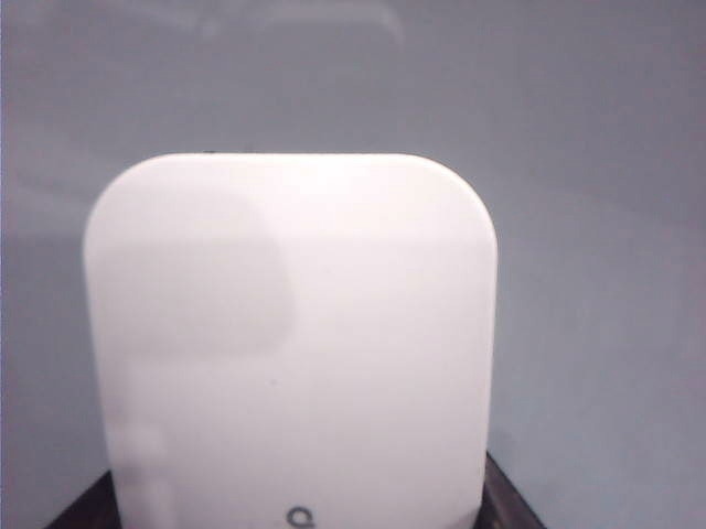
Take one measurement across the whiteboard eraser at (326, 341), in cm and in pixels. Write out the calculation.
True span: about 6.0 cm
Edges: (93, 341), (492, 341)
Span in the image = 492 - 93 = 399 px
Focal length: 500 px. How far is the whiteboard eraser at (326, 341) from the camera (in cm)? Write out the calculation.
Depth = focal length * true span / span in the image = 500 * 6.0 / 399 = 7.5 cm
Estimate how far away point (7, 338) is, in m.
0.185
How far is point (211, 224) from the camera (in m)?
0.071
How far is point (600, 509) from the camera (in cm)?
24.0
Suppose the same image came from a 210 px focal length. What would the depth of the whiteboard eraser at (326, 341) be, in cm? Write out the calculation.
Depth = focal length * true span / span in the image = 210 * 6.0 / 399 = 3.2 cm
